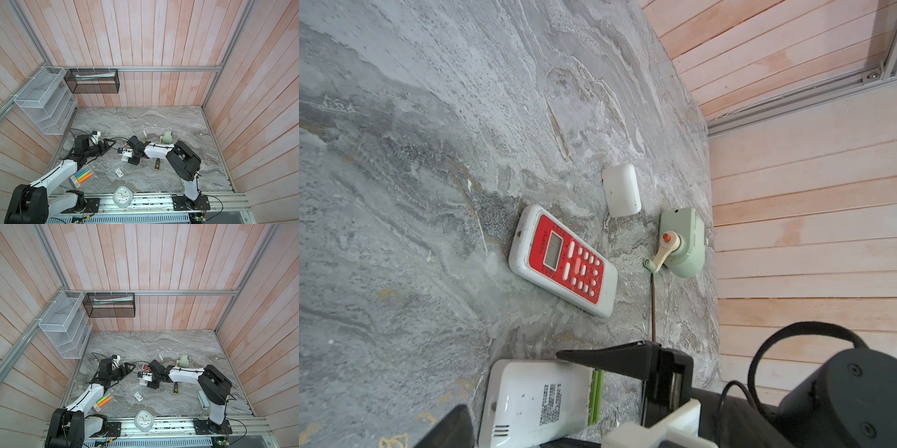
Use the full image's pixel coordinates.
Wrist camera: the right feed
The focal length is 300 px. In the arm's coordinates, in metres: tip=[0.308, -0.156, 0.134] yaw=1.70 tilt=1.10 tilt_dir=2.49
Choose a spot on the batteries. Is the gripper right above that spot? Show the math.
Batteries: at (597, 395)
Where the gripper would land: (413, 379)
Gap right in the picture ≈ 0.162 m
Gap up in the picture ≈ -0.036 m
Picture right, in the arm's axes = (cos(yaw), sin(yaw)) = (cos(1.70), sin(1.70)) = (-0.129, 0.992)
Picture up, in the arm's axes = (-sin(yaw), cos(yaw)) = (-0.992, -0.129)
Move = gap right × picture right + gap up × picture up = 0.162 × (-0.129, 0.992) + (-0.036) × (-0.992, -0.129) = (0.015, 0.165) m
Goal = tip + move = (0.308, -0.156) + (0.015, 0.165) = (0.323, 0.009) m
Length of the move = √(0.015² + 0.165²) = 0.166 m
Lined up (within 0.02 m)? 0.166 ≥ 0.02, so no
